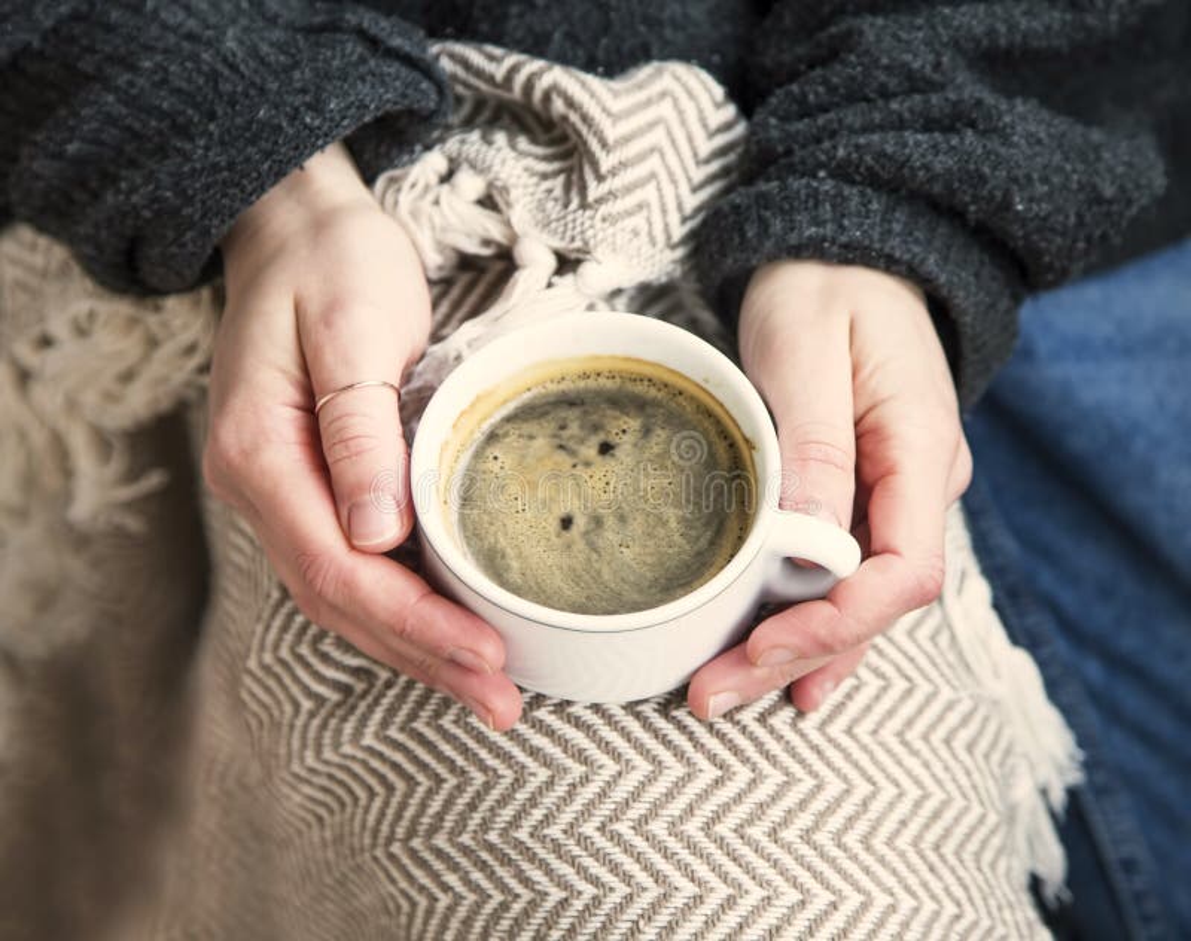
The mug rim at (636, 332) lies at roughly 46.2 cm from the camera.
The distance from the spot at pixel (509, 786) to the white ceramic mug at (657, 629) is 8.9 cm.
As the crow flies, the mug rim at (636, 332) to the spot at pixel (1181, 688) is 31.6 cm.
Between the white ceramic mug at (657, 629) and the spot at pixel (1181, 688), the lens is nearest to the white ceramic mug at (657, 629).
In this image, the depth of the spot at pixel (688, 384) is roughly 46.8 cm.
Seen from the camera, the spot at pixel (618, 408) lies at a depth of 47.8 cm.
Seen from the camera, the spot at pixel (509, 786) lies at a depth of 48.6 cm.
